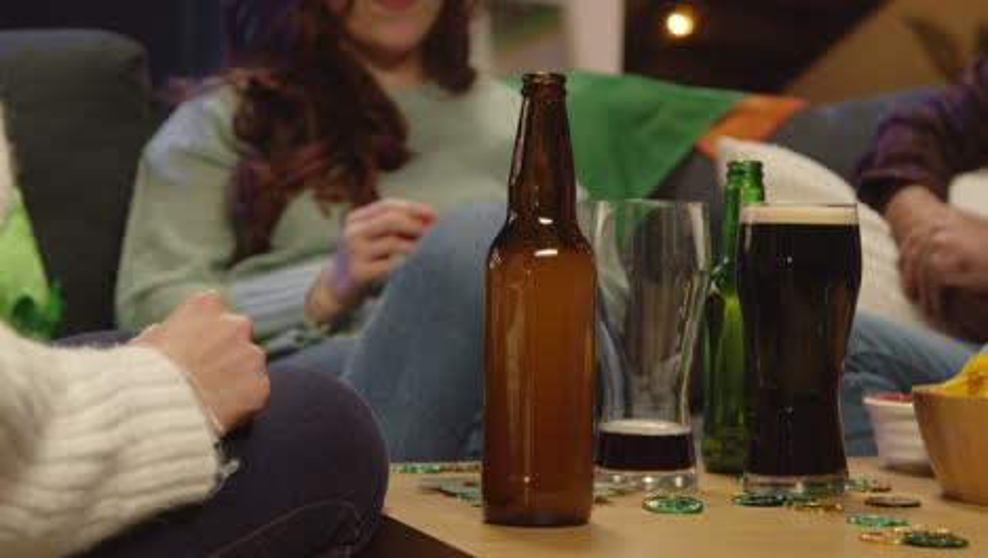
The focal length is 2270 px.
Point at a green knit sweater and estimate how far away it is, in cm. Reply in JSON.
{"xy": [302, 233], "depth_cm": 255.0}
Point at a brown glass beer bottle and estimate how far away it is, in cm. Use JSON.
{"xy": [541, 332], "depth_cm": 143.3}
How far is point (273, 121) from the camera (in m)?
2.60
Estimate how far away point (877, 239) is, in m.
2.61
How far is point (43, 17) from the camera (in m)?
3.07
